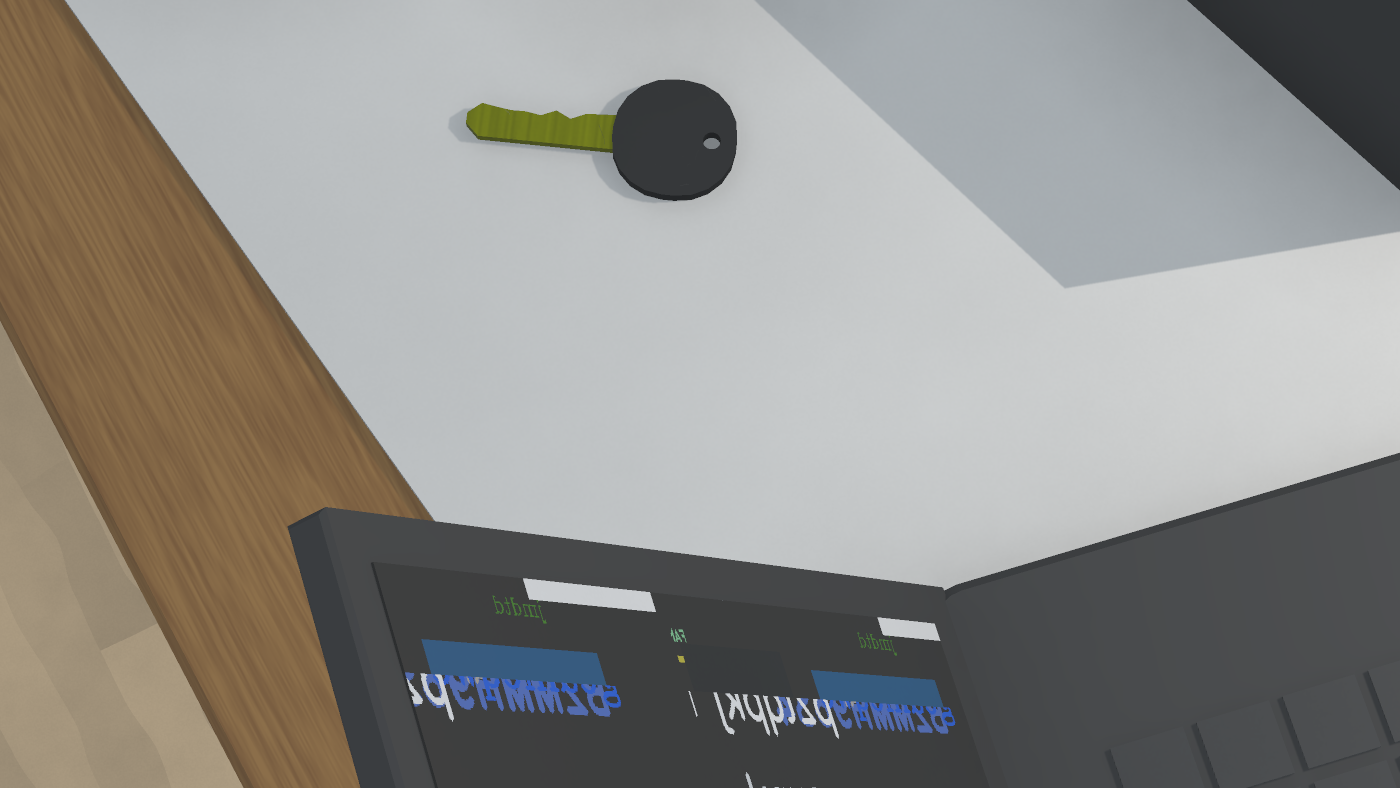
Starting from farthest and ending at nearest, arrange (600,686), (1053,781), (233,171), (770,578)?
(233,171), (1053,781), (770,578), (600,686)

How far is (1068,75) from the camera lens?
773mm

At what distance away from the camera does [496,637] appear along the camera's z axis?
22.37 inches

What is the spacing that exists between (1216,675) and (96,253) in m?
0.26

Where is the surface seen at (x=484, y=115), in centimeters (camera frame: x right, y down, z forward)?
(-4.8, -6.2, 76.7)

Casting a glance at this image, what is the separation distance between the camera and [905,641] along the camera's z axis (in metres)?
0.70

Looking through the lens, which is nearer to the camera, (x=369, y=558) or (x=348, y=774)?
(x=369, y=558)

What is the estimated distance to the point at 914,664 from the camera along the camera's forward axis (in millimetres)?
697

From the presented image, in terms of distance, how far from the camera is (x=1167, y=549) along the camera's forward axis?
727 mm

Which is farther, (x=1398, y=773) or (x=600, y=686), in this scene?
(x=1398, y=773)

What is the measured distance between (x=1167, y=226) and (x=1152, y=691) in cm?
10.9

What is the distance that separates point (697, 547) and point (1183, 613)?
10.4 cm

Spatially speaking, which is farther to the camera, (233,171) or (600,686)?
(233,171)

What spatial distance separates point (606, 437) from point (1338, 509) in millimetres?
157

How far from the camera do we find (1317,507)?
0.73 metres

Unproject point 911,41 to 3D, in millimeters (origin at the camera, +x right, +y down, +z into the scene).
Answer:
(48, -79, 776)

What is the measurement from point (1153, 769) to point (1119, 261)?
0.12m

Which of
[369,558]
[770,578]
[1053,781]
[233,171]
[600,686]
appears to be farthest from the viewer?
[233,171]

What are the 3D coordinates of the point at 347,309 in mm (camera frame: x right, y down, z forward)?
(-77, -19, 756)

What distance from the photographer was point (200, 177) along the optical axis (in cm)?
76.5

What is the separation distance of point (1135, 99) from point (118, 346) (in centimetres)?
23.3

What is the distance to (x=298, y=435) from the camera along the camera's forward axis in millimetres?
749

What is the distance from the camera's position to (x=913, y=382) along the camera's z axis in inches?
29.57
